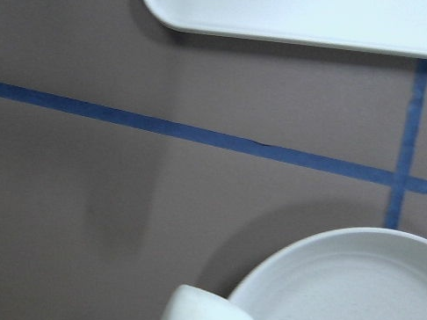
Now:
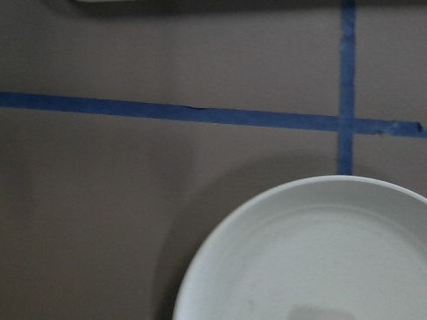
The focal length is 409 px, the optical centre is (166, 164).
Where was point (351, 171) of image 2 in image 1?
[396, 225]
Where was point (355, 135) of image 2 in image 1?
[406, 192]
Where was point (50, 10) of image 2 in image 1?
[140, 31]
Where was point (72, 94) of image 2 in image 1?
[148, 112]
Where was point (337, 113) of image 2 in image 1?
[393, 169]
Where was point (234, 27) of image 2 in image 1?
[308, 74]
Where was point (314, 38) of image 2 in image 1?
[383, 96]
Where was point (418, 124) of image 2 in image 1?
out of view
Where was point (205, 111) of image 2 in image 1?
[268, 147]
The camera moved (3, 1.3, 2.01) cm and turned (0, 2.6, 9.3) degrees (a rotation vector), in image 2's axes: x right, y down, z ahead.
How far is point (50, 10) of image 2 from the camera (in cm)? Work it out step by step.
Match in image 1: (140, 31)
Lens distortion: small
With the camera's turn undone = (140, 31) rotated by (0, -2.6, -9.3) degrees = (100, 38)
Shift in x = 100 - 50 = 50 px
Pixels from centre = 100 - 166 = -66 px
Depth = (focal length * move right - pixels from centre * move ahead) / shift = (409 * 3 - (-66) * 2.01) / 50 = (1227 - (-132.66)) / 50 = 1359.66 / 50 = 27.2 cm
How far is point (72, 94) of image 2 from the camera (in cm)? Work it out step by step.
Match in image 1: (148, 112)
Lens distortion: small
With the camera's turn undone = (148, 112) rotated by (0, -2.6, -9.3) degrees = (121, 117)
Shift in x = 121 - 72 = 49 px
Pixels from centre = 121 - 166 = -45 px
Depth = (focal length * move right - pixels from centre * move ahead) / shift = (409 * 3 - (-45) * 2.01) / 49 = (1227 - (-90.45)) / 49 = 1317.45 / 49 = 26.9 cm
